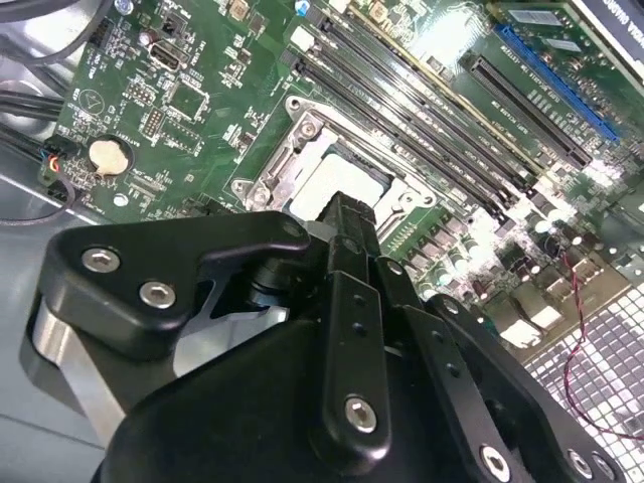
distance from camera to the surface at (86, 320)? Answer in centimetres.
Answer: That's 6.9 cm.
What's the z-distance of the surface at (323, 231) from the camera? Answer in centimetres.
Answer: Depth: 13.5 cm.
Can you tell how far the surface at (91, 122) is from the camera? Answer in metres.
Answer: Roughly 0.209 m.
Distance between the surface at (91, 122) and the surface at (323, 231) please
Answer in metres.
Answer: About 0.155 m.
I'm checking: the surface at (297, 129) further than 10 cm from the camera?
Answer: Yes
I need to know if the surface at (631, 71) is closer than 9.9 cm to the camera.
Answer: No
